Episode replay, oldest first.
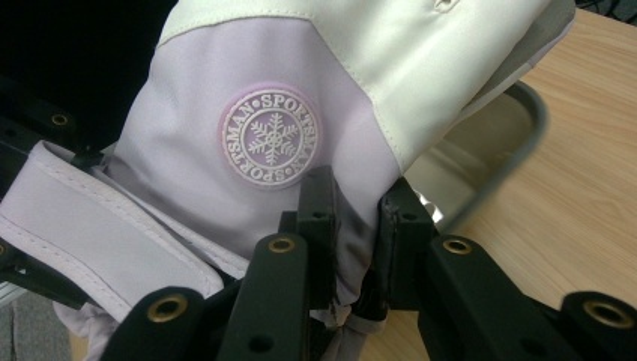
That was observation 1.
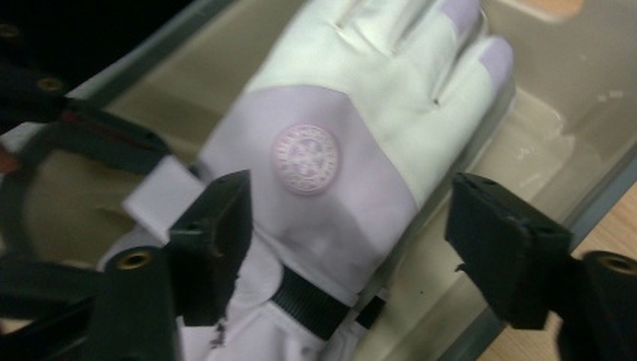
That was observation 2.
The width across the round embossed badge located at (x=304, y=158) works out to 1.1 inches.
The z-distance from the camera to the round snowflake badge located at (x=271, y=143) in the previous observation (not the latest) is 3.7 inches.
